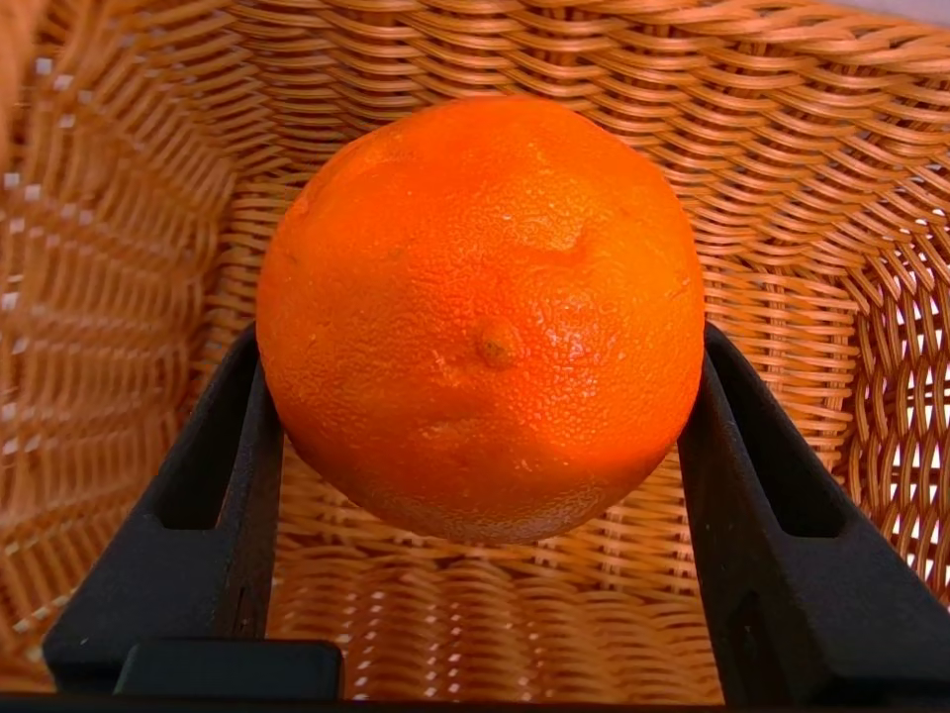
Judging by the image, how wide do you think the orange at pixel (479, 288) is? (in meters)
0.065 meters
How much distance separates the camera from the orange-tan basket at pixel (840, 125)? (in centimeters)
17.0 centimeters
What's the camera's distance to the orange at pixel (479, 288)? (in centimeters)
8.0 centimeters
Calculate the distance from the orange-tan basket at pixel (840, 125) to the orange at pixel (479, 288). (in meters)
0.149 meters
